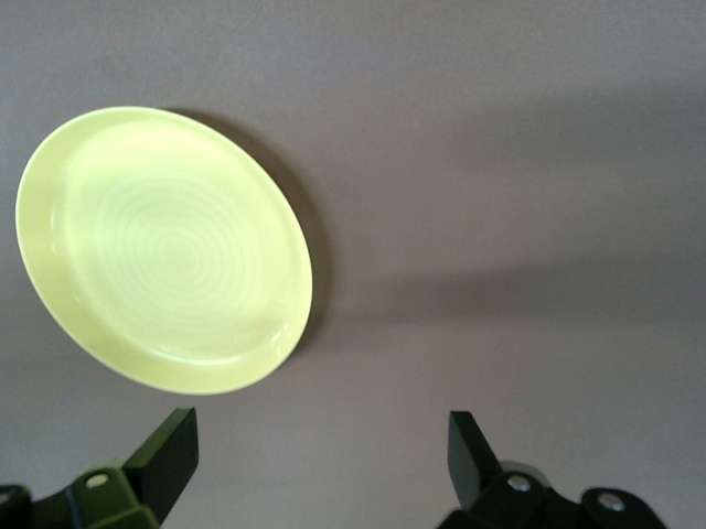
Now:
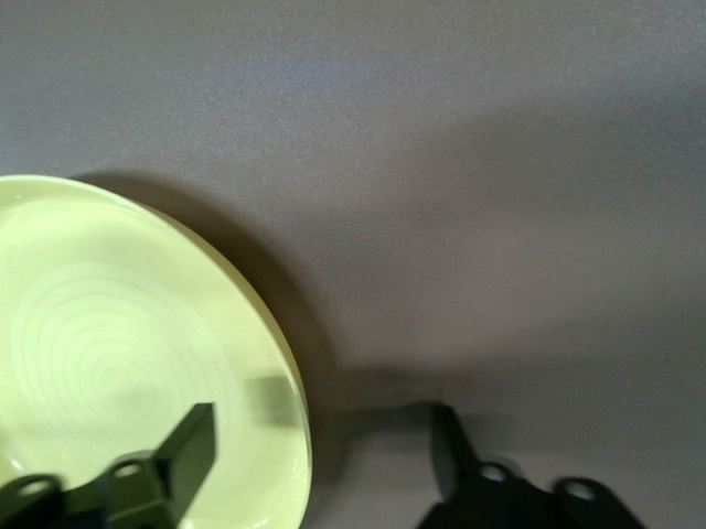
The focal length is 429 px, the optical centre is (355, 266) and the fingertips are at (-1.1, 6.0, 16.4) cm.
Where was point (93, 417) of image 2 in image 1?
[152, 275]
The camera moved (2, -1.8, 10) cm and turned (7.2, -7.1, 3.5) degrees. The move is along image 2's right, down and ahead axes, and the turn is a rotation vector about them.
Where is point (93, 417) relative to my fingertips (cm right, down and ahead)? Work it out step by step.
Same point in image 1: (152, 275)
Lens distortion: small
Without the rotation = (152, 275) rotated by (-7.2, 7.1, -3.5) degrees = (214, 338)
Parallax in x = 214 - 93 = 121 px
Pixels from centre = 214 - 355 = -141 px
Depth = (focal length * move right - pixels from centre * move ahead) / parallax = (429 * 2 - (-141) * 10) / 121 = (858 - (-1410)) / 121 = 2268 / 121 = 18.7 cm
Right of the camera: about -11.6 cm
Down from the camera: about 6.7 cm
Offset = (right, down, depth) - fingertips = (-11.6, 6.7, 18.7) - (-1.1, 6.0, 16.4) = (-10.5, 0.7, 2.3) cm
Would closing now pinch that exact spot? no
